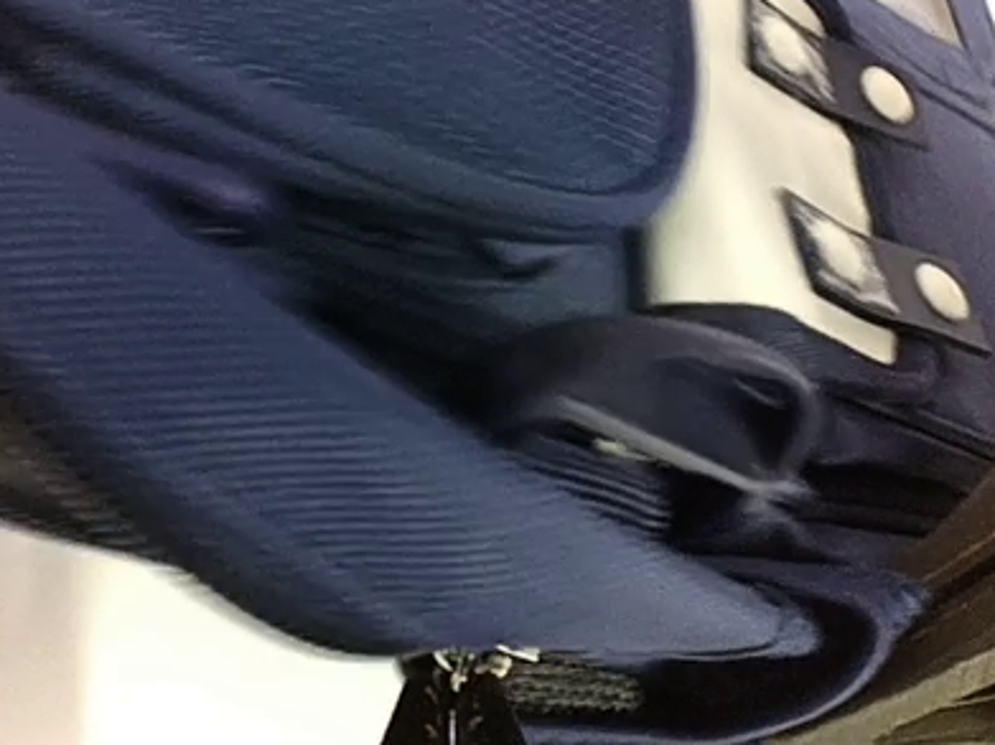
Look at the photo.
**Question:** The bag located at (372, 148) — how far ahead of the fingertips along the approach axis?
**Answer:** 3.7 centimetres

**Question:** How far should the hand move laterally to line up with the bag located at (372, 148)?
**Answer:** 1.1 centimetres to the left

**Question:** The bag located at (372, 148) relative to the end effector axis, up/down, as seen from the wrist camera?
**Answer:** 5.5 centimetres up

